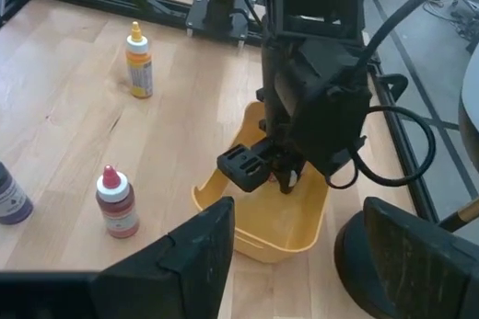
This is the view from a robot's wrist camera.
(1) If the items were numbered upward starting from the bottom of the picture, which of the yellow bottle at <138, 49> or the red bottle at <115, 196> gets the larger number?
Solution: The yellow bottle.
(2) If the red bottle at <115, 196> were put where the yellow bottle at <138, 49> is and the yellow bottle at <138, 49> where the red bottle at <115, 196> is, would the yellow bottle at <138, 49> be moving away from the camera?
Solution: No.
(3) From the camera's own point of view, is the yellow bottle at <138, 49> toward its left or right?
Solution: Left.
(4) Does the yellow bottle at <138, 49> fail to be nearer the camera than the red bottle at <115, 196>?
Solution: Yes.
